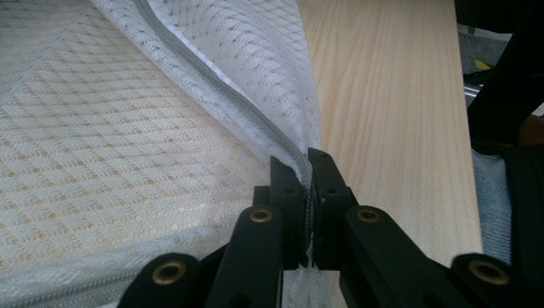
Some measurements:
<question>What's the distance to the surface at column 159, row 217 from the camera position?
[1] 0.028 metres [2] 0.102 metres [3] 0.053 metres</question>
<answer>[2]</answer>
<question>The surface at column 415, row 108 vs the surface at column 365, row 189: is the first one farther from the camera?
[1] Yes [2] No</question>
<answer>[1]</answer>
<question>How far into the scene is the surface at column 472, row 207, counting from the camera?
[1] 0.120 metres [2] 0.375 metres [3] 0.212 metres [4] 0.068 metres</question>
<answer>[1]</answer>
<question>Work out how far the surface at column 266, row 173 is from the camera's viewpoint.
[1] 0.110 metres [2] 0.237 metres</question>
<answer>[1]</answer>
<question>the depth at the surface at column 329, row 132?
[1] 0.126 metres [2] 0.064 metres</question>
<answer>[1]</answer>
<question>Tell me if the surface at column 426, row 227 is nearer to the camera than 0.2 metres.
[1] Yes [2] No</question>
<answer>[1]</answer>
